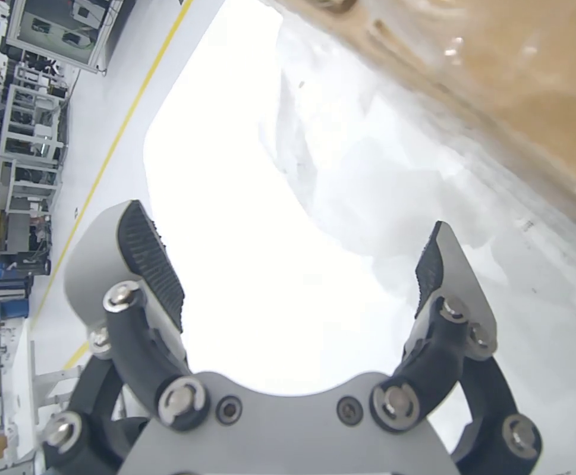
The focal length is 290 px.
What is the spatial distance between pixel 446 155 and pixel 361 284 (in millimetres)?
114

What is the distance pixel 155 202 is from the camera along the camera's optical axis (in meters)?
0.480

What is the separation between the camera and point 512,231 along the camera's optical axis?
0.162 meters

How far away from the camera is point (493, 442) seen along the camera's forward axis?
67 millimetres

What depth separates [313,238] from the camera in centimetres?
26.2

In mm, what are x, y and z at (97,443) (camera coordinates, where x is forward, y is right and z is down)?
(67, -44, 48)

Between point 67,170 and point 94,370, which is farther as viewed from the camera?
point 67,170

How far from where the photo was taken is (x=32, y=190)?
4.198 m

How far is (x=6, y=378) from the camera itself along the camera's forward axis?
483.5 cm

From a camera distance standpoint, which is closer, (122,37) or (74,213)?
(122,37)

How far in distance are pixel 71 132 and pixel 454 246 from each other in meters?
5.121

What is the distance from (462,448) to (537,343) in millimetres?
126

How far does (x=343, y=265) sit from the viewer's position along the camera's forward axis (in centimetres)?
24.0

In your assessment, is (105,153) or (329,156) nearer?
(329,156)

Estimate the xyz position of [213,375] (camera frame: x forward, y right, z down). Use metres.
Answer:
(0.067, -0.017, 0.031)

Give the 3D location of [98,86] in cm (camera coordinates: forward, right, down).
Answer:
(312.7, -224.3, -176.8)

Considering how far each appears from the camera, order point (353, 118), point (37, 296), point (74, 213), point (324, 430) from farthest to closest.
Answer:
1. point (37, 296)
2. point (74, 213)
3. point (353, 118)
4. point (324, 430)

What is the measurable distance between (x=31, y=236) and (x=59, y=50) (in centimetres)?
311.1

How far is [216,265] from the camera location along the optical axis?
1.184ft

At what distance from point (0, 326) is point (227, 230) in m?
7.238

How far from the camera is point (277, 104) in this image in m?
0.304

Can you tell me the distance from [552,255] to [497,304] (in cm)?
4.0

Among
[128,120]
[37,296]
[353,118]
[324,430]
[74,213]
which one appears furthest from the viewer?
[37,296]
